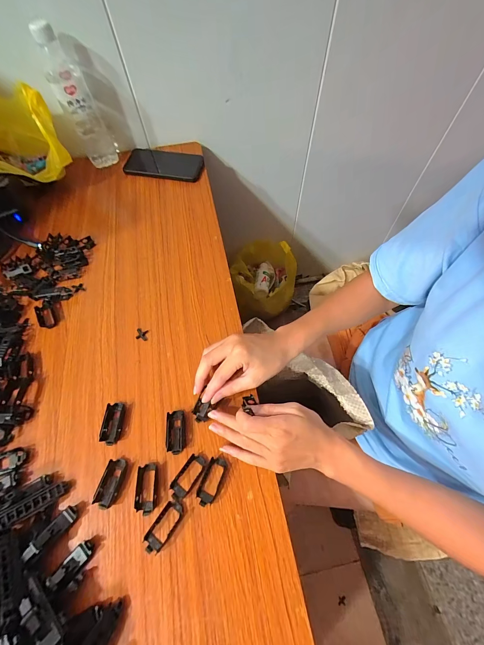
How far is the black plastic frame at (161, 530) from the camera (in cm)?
29.0
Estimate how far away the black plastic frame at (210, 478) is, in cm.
30.9
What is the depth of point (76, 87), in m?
0.48
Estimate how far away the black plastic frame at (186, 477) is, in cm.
31.0
